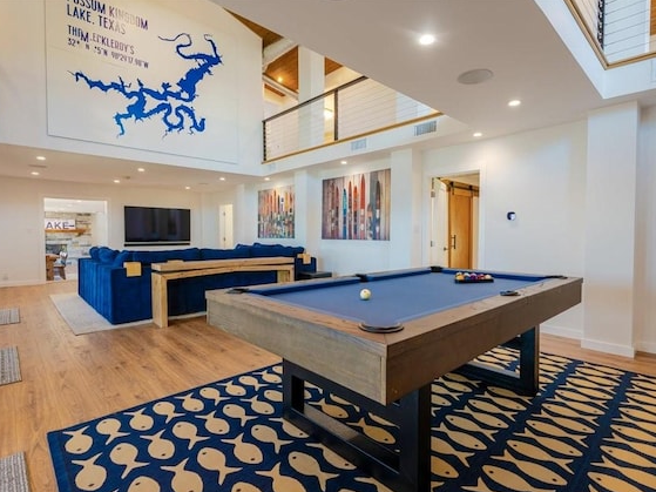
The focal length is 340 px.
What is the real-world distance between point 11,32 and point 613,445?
325 inches

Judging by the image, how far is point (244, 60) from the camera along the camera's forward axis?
7.86 metres

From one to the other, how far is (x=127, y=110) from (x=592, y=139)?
708cm

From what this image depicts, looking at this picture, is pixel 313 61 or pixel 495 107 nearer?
pixel 495 107

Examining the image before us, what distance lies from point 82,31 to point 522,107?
22.4ft

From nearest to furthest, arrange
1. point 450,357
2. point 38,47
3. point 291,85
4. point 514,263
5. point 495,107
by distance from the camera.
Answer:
point 450,357 < point 495,107 < point 514,263 < point 38,47 < point 291,85

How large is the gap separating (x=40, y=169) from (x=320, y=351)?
335 inches

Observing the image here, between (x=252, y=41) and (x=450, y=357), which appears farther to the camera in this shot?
(x=252, y=41)

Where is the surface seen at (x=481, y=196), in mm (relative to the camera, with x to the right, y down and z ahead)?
(2166, -692, 4724)

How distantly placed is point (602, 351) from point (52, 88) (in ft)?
27.2

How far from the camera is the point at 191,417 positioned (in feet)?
7.78

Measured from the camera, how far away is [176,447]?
2.04 meters

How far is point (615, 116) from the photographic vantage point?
3404 mm

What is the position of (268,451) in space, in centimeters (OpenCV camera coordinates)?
(-34, 117, 198)

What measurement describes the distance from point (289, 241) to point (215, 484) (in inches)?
251

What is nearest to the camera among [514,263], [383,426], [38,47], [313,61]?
[383,426]

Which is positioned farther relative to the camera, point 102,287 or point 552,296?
point 102,287

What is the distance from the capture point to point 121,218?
9730 mm

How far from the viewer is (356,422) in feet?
7.41

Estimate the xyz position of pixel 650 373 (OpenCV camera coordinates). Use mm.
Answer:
(2892, 1145, 2929)

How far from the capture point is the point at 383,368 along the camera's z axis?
1.09 meters

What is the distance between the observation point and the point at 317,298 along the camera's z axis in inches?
81.3

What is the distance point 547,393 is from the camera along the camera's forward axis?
2574 mm
